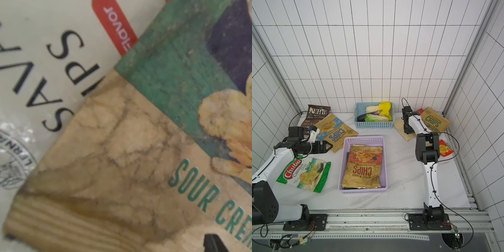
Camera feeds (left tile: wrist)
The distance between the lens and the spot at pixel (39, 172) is 8.7cm.
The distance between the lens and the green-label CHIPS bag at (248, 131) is 9.3cm.
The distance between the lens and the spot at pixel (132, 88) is 8.5cm.
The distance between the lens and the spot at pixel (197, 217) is 9.8cm.
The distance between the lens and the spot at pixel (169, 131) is 8.9cm.
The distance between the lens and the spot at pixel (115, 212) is 9.1cm.
